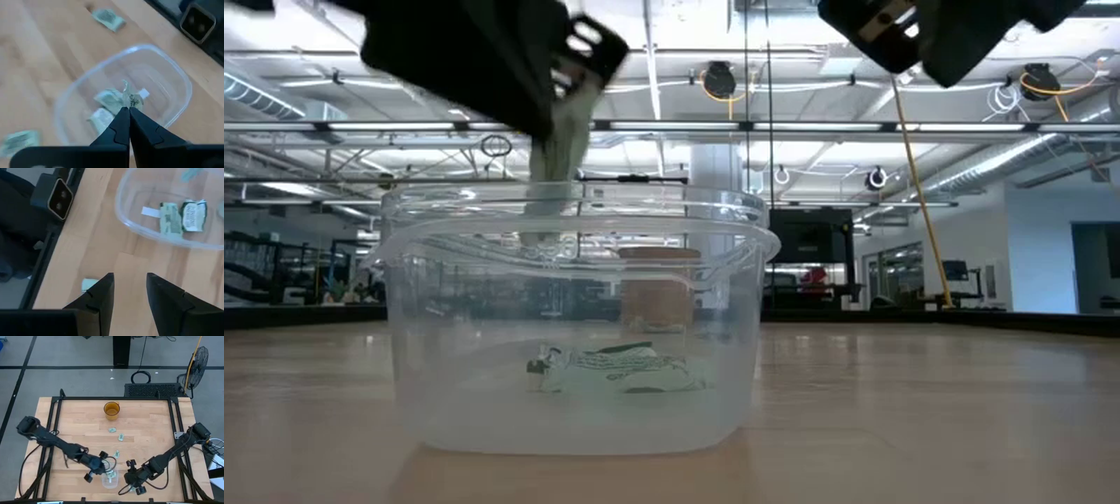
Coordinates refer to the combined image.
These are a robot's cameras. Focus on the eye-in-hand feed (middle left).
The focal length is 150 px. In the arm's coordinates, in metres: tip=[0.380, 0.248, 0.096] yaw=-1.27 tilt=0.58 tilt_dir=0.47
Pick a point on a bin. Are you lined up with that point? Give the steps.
Bin: at (219, 231)
Going straight down, the gripper lands at: (131, 281)
Gap right in the image ≈ 0.122 m
Gap up in the image ≈ 0.068 m
Image right, in the arm's axes = (cos(yaw), sin(yaw)) = (cos(-1.27), sin(-1.27)) = (0.296, -0.955)
Image up, in the arm's axes = (-sin(yaw), cos(yaw)) = (0.955, 0.296)
Move = gap right · image right + gap up · image up = 0.122 · (0.296, -0.955) + 0.068 · (0.955, 0.296) = (0.101, -0.096) m
New position = tip + move = (0.380, 0.248) + (0.101, -0.096) = (0.481, 0.152) m
Length of the move = √(0.101² + (-0.096)²) = 0.139 m
Lined up (within 0.02 m)? 0.139 ≥ 0.02, so no
